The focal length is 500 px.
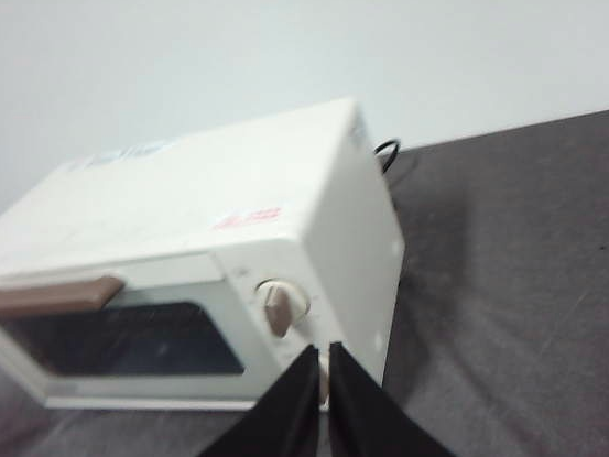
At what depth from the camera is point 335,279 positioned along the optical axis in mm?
326

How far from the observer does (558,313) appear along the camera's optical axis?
16.66 inches

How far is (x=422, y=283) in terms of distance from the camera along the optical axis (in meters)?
0.511

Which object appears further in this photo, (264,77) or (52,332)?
(264,77)

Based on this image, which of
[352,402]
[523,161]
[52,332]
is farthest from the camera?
[523,161]

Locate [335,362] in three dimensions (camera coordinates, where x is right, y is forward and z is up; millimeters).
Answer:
(7, 108, -29)

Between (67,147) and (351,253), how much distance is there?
2.336ft

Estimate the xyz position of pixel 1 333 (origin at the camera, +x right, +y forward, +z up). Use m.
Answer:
(-0.279, 0.468, -0.097)

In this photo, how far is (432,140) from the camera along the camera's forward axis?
29.16 inches

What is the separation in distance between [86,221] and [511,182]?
470mm

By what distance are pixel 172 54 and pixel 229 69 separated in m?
0.086

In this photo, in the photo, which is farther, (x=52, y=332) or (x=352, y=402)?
(x=52, y=332)

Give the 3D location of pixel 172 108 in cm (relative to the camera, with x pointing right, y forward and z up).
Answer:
(-20.8, 80.0, 19.0)

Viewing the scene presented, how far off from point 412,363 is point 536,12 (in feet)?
1.501

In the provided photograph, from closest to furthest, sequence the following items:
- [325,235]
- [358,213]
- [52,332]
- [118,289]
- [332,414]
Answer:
[332,414] < [325,235] < [118,289] < [358,213] < [52,332]

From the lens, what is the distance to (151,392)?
1.532 feet

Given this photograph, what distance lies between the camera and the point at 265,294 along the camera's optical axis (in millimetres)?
322

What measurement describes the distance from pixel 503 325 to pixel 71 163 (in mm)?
480

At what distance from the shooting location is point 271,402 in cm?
9.1

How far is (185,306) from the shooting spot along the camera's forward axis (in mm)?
386

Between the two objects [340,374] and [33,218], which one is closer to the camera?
[340,374]

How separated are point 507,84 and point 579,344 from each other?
0.398 metres

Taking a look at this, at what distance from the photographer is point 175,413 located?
483 mm
